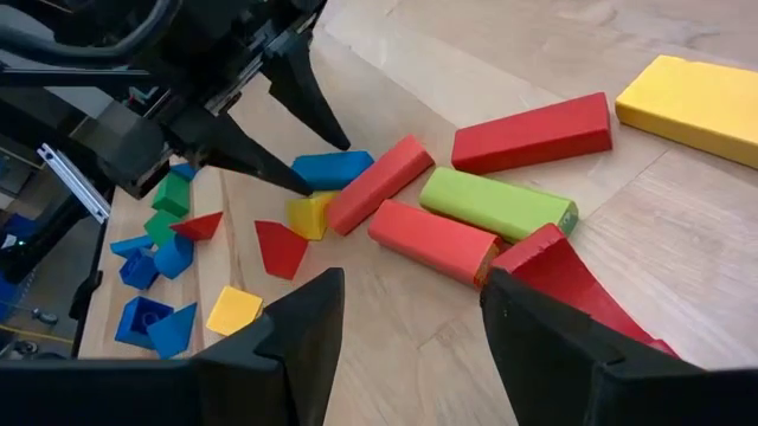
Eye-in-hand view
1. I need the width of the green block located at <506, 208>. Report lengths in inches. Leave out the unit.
1.0
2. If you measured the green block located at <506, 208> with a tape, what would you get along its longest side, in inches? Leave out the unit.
3.1
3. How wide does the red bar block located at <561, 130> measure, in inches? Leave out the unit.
1.1
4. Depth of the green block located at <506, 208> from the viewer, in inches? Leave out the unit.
7.1
